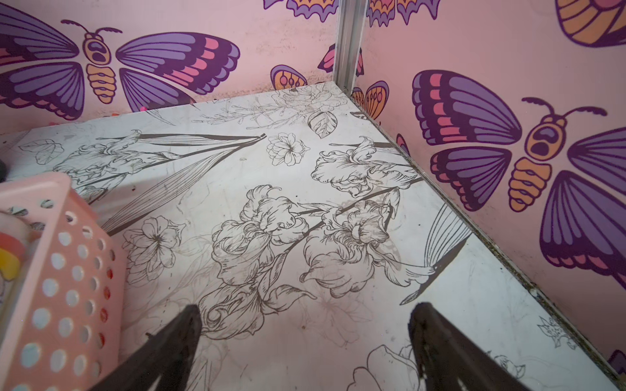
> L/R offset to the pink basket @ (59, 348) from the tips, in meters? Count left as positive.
+0.123
